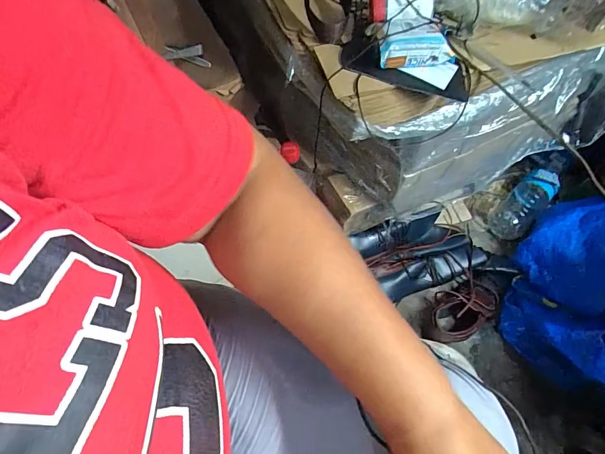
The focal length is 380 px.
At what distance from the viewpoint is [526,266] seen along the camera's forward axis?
30.46 inches

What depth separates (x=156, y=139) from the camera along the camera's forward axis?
0.593 feet

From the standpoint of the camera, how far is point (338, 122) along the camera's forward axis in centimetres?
45.2

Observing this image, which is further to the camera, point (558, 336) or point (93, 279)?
point (558, 336)

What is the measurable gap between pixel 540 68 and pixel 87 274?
56.9 centimetres

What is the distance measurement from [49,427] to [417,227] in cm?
71.3

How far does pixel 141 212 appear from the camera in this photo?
188 millimetres

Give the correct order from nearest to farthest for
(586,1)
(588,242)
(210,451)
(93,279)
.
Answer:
(93,279)
(210,451)
(586,1)
(588,242)

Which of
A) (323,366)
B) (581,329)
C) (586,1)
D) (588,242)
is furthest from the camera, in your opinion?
(588,242)

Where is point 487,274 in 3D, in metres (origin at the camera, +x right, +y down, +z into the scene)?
(0.386, 0.099, 0.793)

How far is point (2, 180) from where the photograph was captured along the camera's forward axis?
122mm

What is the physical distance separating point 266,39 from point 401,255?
0.48 metres

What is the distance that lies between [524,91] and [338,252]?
421 millimetres

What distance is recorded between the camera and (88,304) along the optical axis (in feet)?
0.47

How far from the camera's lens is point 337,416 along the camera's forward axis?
0.27m

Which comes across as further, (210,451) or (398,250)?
(398,250)

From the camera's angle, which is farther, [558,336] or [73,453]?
[558,336]

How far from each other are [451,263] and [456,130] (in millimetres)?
366

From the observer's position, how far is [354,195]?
0.66 m

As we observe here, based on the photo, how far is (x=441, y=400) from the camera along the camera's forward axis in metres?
0.23

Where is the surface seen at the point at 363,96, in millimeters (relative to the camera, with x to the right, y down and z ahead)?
(70, -149, 433)

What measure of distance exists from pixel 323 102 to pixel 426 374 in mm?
339

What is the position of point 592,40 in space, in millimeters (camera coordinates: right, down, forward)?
(369, -237, 482)
